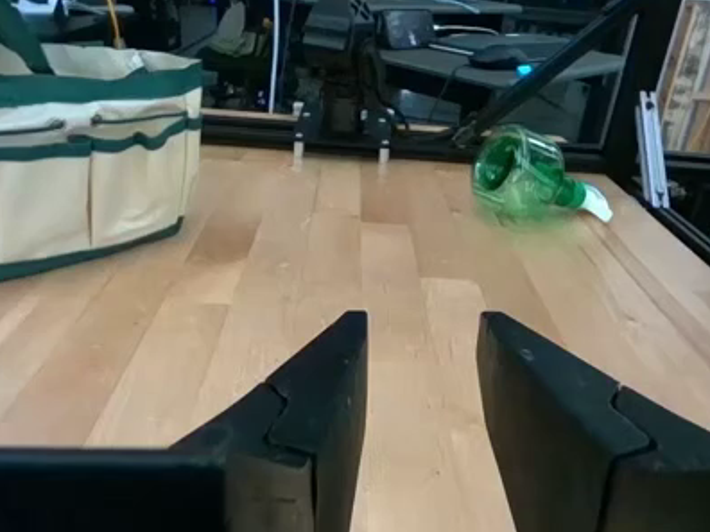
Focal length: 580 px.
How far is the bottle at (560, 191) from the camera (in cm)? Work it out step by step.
Real size ≈ 16.2 cm
Edge pixels: (479, 155), (612, 215)
Size in the image = sqrt((612 - 479)^2 + (215 - 155)^2) = 146 px
Distance = focal length * real size / size in the image = 580 * 16.2 / 146 = 64.4 cm
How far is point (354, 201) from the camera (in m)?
0.616
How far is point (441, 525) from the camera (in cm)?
26.7
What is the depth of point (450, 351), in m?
0.389
